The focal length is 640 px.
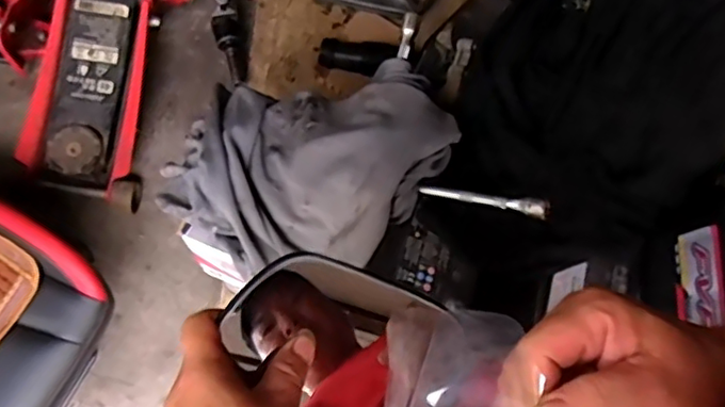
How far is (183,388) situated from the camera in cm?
34.4

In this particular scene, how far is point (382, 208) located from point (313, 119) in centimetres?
18.5

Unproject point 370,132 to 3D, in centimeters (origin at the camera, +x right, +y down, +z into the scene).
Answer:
(1.0, -9.2, 82.8)

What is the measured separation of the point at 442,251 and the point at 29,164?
939 mm

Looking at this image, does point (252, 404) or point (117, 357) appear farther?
point (117, 357)

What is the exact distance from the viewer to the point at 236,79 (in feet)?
4.930

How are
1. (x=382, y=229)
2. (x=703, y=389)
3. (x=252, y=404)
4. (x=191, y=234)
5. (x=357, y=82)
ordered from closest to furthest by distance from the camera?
(x=703, y=389) → (x=252, y=404) → (x=382, y=229) → (x=191, y=234) → (x=357, y=82)

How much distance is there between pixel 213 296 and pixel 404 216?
68.3 cm

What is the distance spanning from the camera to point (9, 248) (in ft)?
3.615

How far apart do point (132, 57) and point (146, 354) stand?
0.647 metres

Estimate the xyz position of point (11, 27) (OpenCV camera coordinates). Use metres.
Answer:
(-0.747, -0.375, 1.354)

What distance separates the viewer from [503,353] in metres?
0.329

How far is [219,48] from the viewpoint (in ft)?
5.039

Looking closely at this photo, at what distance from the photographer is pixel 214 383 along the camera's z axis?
1.114 ft

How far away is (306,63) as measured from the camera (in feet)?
5.018

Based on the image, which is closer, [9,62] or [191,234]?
[191,234]

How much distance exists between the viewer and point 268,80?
59.99 inches

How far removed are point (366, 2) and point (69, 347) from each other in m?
1.016

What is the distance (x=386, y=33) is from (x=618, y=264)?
948mm

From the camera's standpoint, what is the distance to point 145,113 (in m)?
1.466

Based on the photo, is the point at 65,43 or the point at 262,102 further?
the point at 65,43

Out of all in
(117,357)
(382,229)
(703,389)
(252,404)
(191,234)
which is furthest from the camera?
(117,357)

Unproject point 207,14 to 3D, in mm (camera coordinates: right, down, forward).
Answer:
(-376, -459, 1545)
